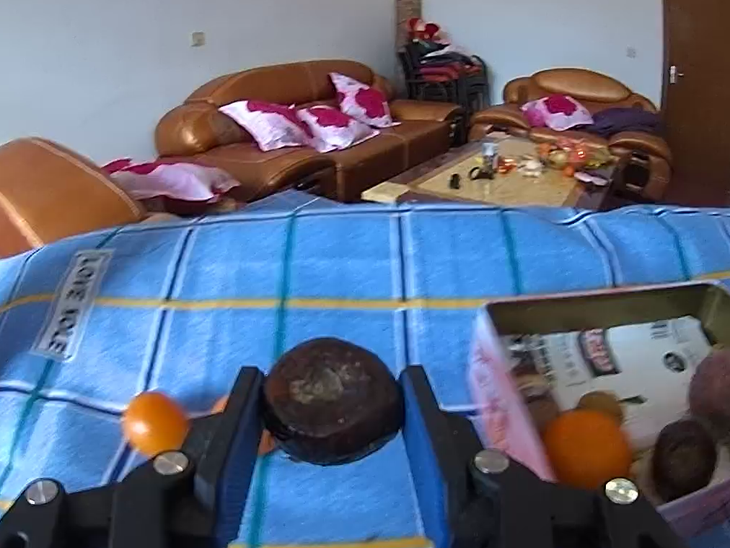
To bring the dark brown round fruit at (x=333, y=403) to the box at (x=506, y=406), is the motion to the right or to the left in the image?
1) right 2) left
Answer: 1
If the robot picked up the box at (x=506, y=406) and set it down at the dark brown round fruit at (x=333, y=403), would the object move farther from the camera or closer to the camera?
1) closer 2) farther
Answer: 1
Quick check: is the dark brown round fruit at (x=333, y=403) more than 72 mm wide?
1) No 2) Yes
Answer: 1
